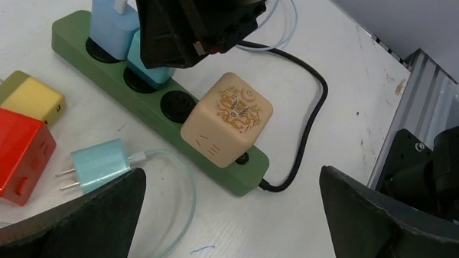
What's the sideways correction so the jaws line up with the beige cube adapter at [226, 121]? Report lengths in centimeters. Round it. Left: 1 cm.
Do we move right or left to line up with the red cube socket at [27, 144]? Left.
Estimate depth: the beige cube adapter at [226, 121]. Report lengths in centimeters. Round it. 23 cm.
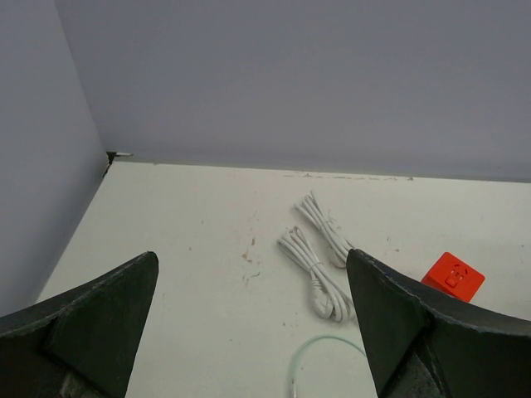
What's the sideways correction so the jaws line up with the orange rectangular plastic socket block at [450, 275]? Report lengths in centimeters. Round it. Right: 25 cm.
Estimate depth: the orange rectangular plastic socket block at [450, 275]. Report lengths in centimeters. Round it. 43 cm.
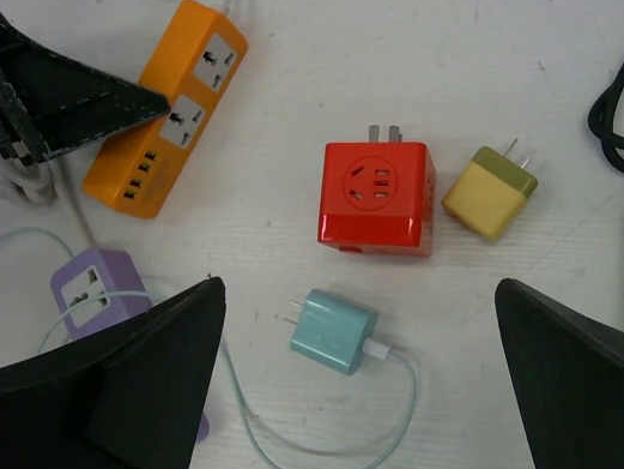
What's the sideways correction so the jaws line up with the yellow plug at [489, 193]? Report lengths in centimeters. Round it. Right: 7 cm.
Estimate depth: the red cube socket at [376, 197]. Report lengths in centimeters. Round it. 26 cm.
